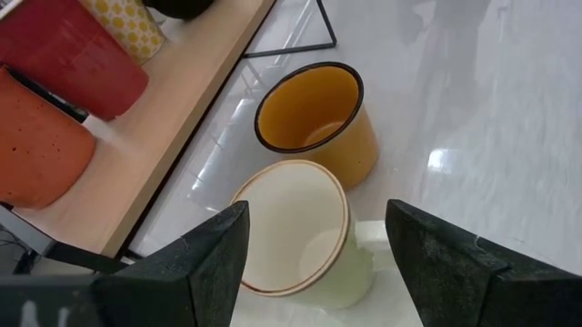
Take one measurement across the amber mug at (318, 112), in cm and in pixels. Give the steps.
Real span ≈ 12.5 cm
Opposite edges: (272, 89), (376, 143)
Span in pixels = √((376 - 272)² + (143 - 89)²) = 117 px
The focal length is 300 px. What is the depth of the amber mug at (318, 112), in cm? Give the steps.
Depth = focal length × real span / span in pixels = 300 × 12.5 / 117 = 32.1 cm
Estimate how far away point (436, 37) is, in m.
0.392
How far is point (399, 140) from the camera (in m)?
0.333
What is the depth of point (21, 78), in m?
0.272
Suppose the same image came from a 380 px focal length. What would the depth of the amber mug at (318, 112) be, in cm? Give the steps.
Depth = focal length × real span / span in pixels = 380 × 12.5 / 117 = 40.6 cm
